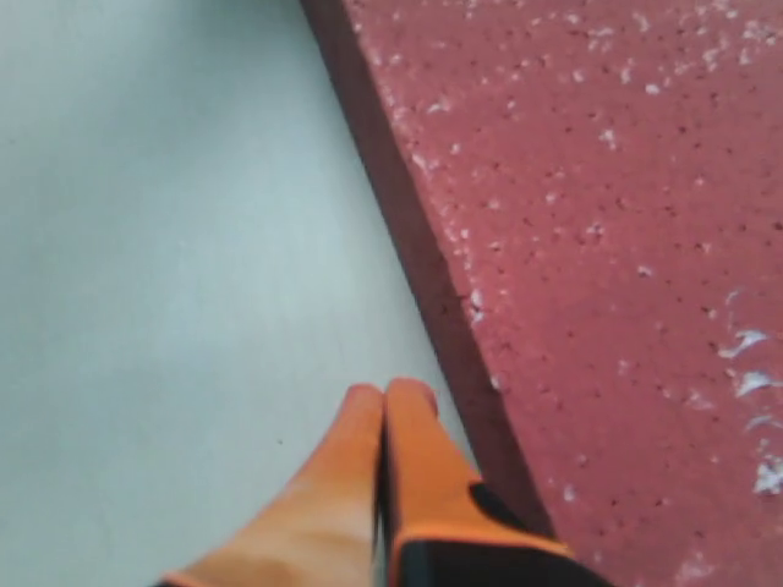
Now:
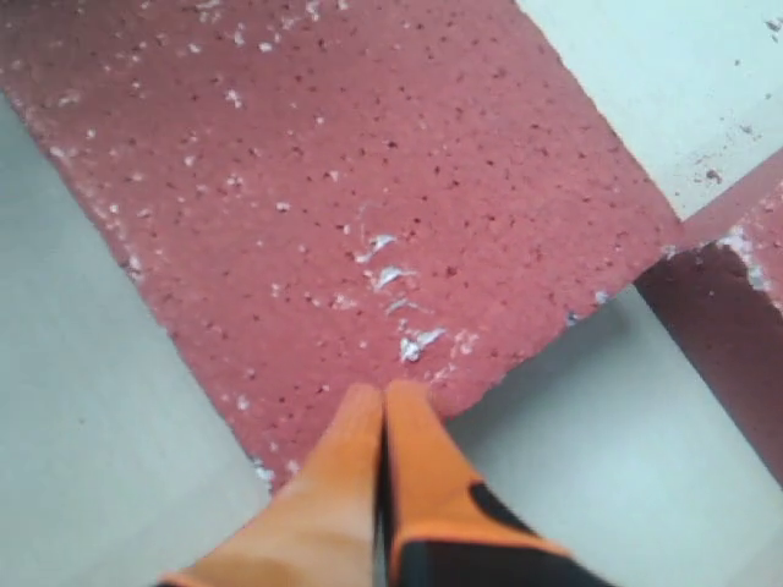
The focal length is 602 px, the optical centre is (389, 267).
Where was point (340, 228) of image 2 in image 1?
[706, 311]
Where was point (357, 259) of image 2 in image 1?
[721, 353]
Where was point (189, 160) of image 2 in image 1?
[550, 197]
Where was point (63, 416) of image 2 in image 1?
[297, 410]
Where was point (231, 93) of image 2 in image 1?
[608, 133]
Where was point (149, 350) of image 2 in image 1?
[397, 370]
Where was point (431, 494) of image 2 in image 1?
on the gripper
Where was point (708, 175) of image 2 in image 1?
out of view
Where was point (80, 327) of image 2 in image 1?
[337, 324]
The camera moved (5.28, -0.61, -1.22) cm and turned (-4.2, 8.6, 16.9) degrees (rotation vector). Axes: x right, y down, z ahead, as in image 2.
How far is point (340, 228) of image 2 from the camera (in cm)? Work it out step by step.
Match in image 1: (706, 311)
Lens distortion: small
Without the rotation = (706, 311) rotated by (4.2, -8.6, -16.9) degrees = (593, 190)
Shift in x = 593 - 340 = 253 px
Pixels from centre = 593 - 389 = 204 px
Depth = (focal length · move right - pixels from centre · move ahead) / shift = (602 · 5.28 - 204 · (-1.22)) / 253 = (3178.56 - (-248.88)) / 253 = 3427.44 / 253 = 13.5 cm
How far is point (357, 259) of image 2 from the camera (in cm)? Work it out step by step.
Match in image 1: (721, 353)
Lens distortion: small
Without the rotation = (721, 353) rotated by (4.2, -8.6, -16.9) degrees = (615, 224)
Shift in x = 615 - 357 = 258 px
Pixels from centre = 615 - 389 = 226 px
Depth = (focal length · move right - pixels from centre · move ahead) / shift = (602 · 5.28 - 226 · (-1.22)) / 258 = (3178.56 - (-275.72)) / 258 = 3454.28 / 258 = 13.4 cm
